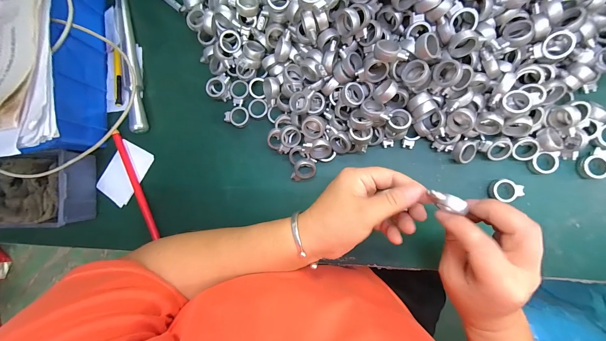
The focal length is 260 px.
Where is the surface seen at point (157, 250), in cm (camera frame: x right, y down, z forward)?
(-14.6, 8.0, 26.2)

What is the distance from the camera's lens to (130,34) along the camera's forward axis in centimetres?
36.7

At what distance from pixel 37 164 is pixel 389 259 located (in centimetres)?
48.7

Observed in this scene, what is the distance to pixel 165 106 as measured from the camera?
364 millimetres

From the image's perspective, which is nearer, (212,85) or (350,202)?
(350,202)

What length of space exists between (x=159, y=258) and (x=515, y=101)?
1.308 feet

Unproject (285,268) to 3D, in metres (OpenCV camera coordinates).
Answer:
(-0.016, 0.090, 0.240)

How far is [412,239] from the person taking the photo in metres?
0.309

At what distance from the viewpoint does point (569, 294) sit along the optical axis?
1.532 ft

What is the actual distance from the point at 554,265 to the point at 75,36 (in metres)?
0.640

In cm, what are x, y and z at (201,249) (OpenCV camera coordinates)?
(-10.0, 7.7, 25.5)

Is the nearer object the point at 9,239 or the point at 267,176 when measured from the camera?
the point at 267,176

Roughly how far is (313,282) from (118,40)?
1.316 feet

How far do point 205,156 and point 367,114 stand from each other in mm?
219

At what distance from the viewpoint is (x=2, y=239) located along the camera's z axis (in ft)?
1.316

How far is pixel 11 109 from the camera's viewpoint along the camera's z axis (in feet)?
0.824

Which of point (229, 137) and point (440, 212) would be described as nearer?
point (440, 212)

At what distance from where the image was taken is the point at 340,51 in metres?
0.278

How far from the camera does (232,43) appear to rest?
33.9 cm

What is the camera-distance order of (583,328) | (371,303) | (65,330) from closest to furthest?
(65,330) → (371,303) → (583,328)

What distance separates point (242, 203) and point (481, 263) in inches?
10.38

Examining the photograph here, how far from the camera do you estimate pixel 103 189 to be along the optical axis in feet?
1.217

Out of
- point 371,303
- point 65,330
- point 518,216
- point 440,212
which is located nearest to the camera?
point 65,330
